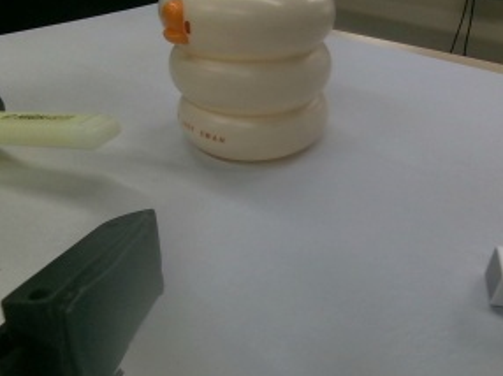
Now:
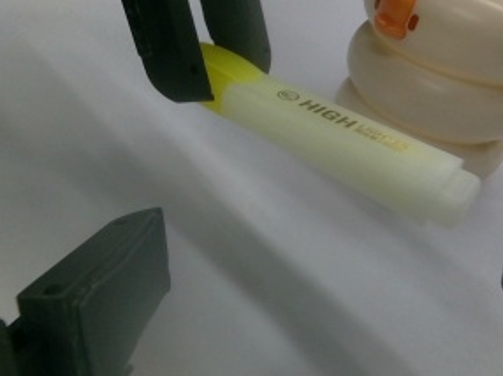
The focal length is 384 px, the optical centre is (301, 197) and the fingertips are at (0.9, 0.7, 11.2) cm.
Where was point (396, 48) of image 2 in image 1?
[193, 52]
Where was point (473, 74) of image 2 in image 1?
[254, 55]
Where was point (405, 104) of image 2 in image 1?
[217, 94]
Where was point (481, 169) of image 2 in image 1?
[304, 132]
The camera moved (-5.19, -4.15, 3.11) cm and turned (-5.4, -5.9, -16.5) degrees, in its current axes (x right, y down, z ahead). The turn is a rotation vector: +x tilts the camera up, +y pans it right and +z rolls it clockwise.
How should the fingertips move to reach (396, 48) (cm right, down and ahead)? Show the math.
Match in image 1: (193, 52)
Lens distortion: small
Without the rotation = (193, 52) rotated by (5.4, 5.9, 16.5) degrees = (282, -8)
Disparity in x = 282 − 396 = -114 px
Pixels from centre = 282 − 301 = -19 px
Depth = (focal length × move right − pixels from centre × move ahead) ÷ disparity = (384 × (-5.19) − (-19) × 3.11) ÷ (-114) = (-1992.96 − (-59.09)) ÷ (-114) = -1933.87 ÷ (-114) = 17.0 cm
Right of the camera = (x − centre x) × depth ÷ focal length = (396 − 301) × 17.0 ÷ 384 = 4.2 cm
Down from the camera = (y − centre y) × depth ÷ focal length = (48 − 197) × 17.0 ÷ 384 = -6.6 cm
Offset = (right, down, depth) − fingertips = (4.2, -6.6, 17.0) − (0.9, 0.7, 11.2) = (3.3, -7.3, 5.8) cm
Between the fingers? no
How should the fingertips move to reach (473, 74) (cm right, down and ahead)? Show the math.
Match in image 1: (254, 55)
Lens distortion: small
Without the rotation = (254, 55) rotated by (5.4, 5.9, 16.5) degrees = (341, 11)
Disparity in x = 341 − 473 = -132 px
Pixels from centre = 341 − 301 = 40 px
Depth = (focal length × move right − pixels from centre × move ahead) ÷ disparity = (384 × (-5.19) − 40 × 3.11) ÷ (-132) = (-1992.96 − 124.4) ÷ (-132) = -2117.36 ÷ (-132) = 16.0 cm
Right of the camera = (x − centre x) × depth ÷ focal length = (473 − 301) × 16.0 ÷ 384 = 7.2 cm
Down from the camera = (y − centre y) × depth ÷ focal length = (74 − 197) × 16.0 ÷ 384 = -5.1 cm
Offset = (right, down, depth) − fingertips = (7.2, -5.1, 16.0) − (0.9, 0.7, 11.2) = (6.3, -5.8, 4.8) cm
Between the fingers? no
